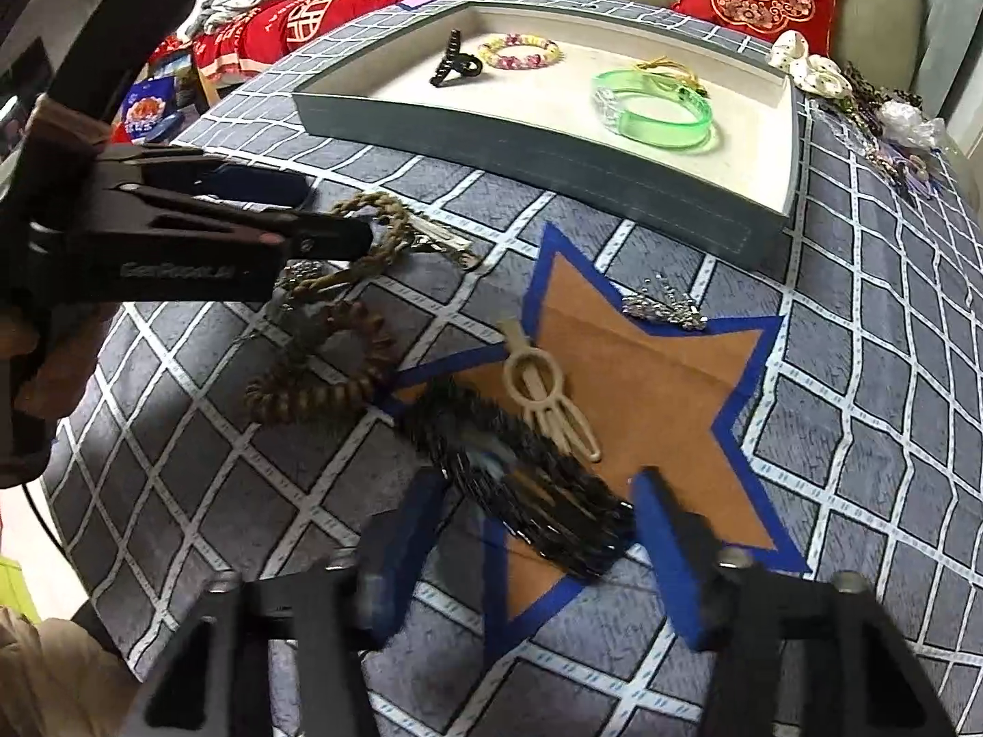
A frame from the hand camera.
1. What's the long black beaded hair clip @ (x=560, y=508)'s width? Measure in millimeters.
29
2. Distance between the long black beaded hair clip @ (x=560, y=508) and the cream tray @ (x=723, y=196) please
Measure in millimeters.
126
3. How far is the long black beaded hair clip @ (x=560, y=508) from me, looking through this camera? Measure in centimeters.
12
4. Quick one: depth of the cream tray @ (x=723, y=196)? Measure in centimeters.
14
